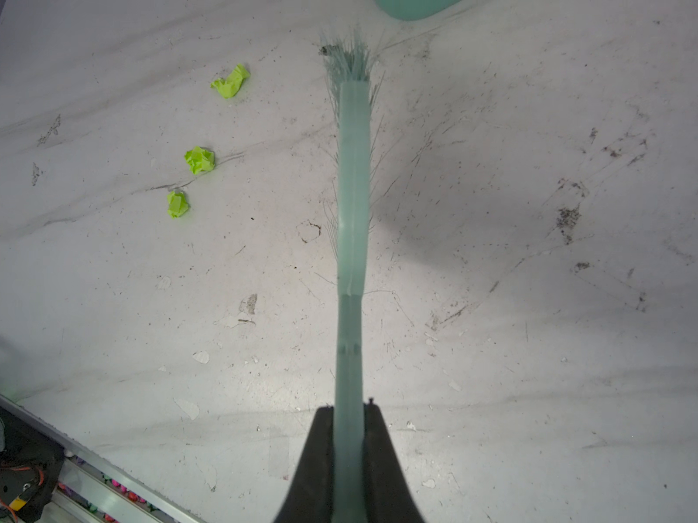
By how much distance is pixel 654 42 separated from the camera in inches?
9.21

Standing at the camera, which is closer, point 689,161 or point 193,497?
point 689,161

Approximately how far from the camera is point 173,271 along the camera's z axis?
0.997 feet

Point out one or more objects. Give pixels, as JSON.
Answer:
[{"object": "mint-green brush", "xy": [354, 181]}]

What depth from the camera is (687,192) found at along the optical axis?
0.220 meters

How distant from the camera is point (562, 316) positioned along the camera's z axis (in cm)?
22.9

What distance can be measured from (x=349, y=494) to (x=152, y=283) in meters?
0.316

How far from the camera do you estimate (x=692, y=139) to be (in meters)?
0.223

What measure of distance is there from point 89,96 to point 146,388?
340 millimetres

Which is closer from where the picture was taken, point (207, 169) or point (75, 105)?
point (207, 169)

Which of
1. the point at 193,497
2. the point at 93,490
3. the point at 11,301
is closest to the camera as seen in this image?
the point at 193,497

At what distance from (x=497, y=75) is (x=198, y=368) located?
0.375 m

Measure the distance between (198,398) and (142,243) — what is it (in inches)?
6.50

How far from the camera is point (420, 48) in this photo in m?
0.273

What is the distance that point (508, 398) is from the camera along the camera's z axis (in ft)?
0.758

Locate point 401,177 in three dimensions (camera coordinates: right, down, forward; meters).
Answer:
(0.047, -0.072, 0.265)

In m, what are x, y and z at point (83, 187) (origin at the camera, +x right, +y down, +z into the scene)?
(-0.315, -0.083, 0.342)

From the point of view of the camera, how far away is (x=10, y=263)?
1.162 ft
